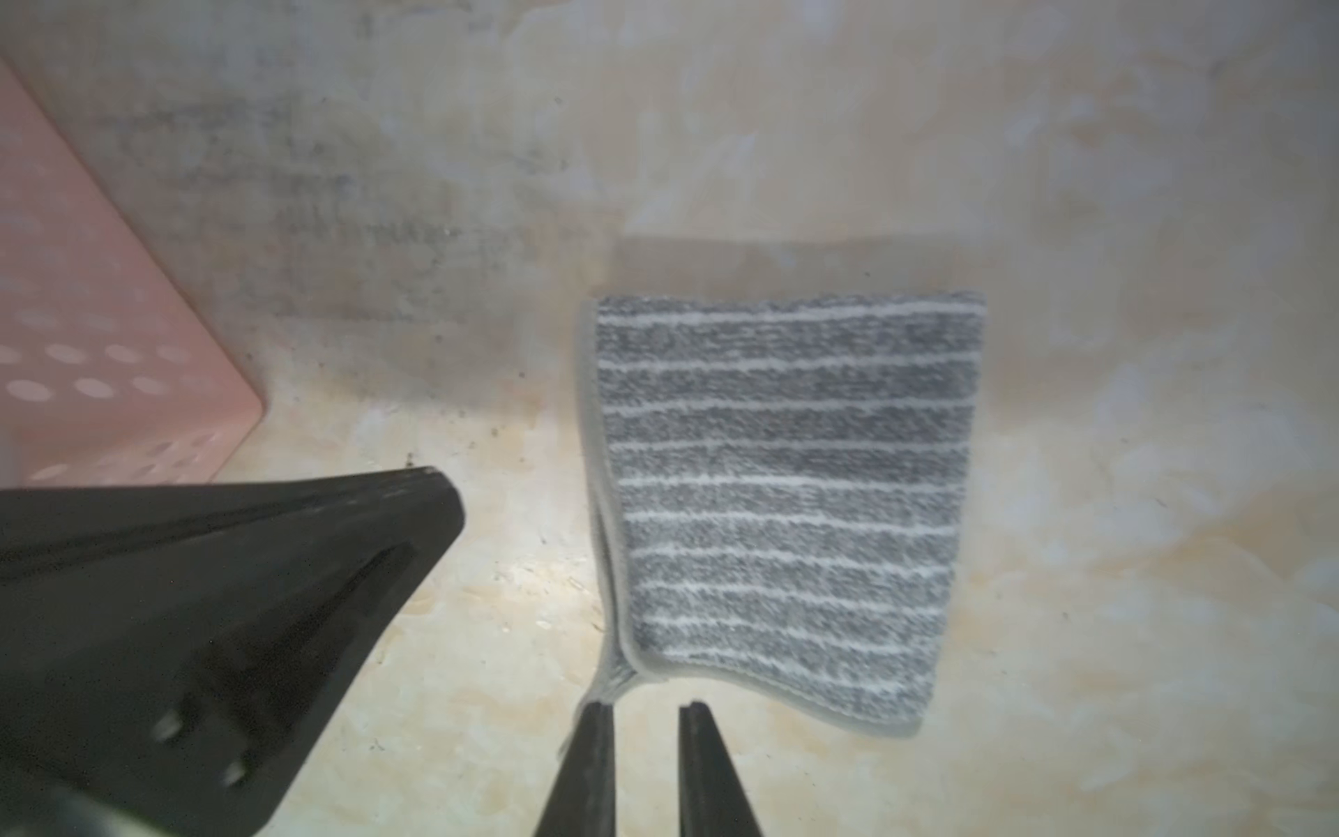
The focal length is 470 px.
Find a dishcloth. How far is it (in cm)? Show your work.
Location: (783, 499)
Edges: (741, 681), (786, 304)
Apparent size = √((786 - 741)² + (681 - 304)²) = 380 px
Actual size ≈ 13.2 cm
Distance = focal length · actual size / apparent size = 470 · 13.2 / 380 = 16.3 cm
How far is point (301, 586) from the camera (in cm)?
9.9
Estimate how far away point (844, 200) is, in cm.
15.0
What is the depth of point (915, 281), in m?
0.150
